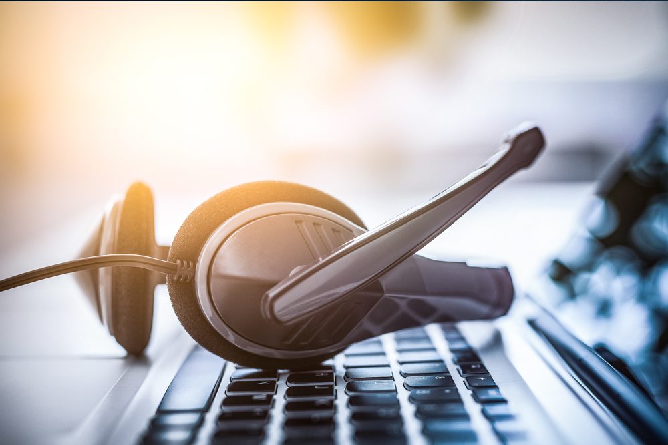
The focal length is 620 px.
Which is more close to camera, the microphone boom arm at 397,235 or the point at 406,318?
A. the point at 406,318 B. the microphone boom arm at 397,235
B. the microphone boom arm at 397,235
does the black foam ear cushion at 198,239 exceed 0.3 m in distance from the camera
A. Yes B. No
B. No
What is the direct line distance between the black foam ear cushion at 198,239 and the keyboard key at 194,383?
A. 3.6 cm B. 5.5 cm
B. 5.5 cm
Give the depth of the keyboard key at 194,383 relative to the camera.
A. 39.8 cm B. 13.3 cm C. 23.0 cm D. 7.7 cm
C. 23.0 cm
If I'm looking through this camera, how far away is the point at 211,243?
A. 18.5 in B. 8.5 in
B. 8.5 in
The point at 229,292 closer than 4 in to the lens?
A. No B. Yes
A. No
